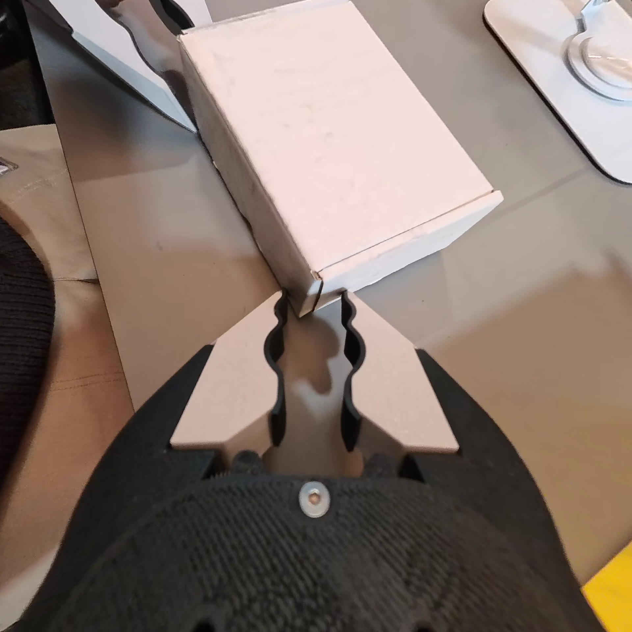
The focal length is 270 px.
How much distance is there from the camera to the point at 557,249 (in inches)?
7.68

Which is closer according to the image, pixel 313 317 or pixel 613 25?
pixel 313 317

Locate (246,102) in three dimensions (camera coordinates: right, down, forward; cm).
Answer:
(-3.4, -10.5, 13.0)

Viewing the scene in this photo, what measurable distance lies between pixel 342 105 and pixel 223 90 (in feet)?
0.196

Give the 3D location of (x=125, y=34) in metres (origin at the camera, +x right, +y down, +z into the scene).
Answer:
(-0.103, -0.152, 0.143)

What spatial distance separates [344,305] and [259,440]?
7.2 centimetres

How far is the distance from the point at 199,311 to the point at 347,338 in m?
0.096

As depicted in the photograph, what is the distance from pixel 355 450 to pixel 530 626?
113mm

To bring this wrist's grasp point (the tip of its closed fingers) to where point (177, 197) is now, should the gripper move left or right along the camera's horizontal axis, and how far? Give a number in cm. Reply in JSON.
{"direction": "left", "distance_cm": 9.0}

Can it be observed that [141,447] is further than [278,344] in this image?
No

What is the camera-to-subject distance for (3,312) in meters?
0.184

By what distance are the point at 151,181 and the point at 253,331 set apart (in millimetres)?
146

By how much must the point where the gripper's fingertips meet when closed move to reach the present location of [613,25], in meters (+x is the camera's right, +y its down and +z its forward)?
(0.296, -0.274, 0.111)

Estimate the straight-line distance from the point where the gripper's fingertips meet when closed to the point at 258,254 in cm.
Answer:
4.7

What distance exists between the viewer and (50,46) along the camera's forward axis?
0.192 metres

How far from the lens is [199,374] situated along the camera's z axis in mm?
81

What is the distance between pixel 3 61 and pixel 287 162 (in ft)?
4.999

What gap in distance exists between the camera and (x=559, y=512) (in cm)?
14.8

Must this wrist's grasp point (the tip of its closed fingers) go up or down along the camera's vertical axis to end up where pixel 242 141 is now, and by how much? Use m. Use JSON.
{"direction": "up", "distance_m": 0.068}

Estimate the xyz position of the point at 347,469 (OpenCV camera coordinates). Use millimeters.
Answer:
(17, 83, 142)

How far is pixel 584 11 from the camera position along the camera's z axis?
10.28 inches

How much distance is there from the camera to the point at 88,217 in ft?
0.533

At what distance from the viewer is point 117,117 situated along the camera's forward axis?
183 millimetres

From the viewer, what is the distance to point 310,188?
0.400ft

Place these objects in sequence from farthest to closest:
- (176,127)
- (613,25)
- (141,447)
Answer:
(613,25) → (176,127) → (141,447)

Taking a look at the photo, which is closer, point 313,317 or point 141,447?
point 141,447

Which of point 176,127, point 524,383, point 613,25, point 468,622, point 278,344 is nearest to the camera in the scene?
point 468,622
